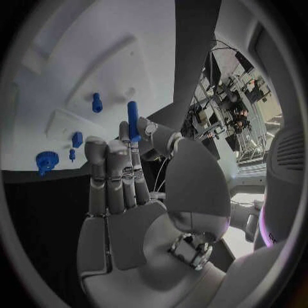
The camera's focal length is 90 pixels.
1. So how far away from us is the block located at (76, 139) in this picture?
12.1 cm
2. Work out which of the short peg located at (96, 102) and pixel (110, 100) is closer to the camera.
the short peg located at (96, 102)
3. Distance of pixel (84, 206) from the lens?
38.2 cm
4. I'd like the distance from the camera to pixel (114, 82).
9.3 cm
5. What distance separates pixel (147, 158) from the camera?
134.4 cm
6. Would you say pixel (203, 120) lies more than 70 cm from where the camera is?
yes
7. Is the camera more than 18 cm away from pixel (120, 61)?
no
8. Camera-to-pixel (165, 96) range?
17.7 cm
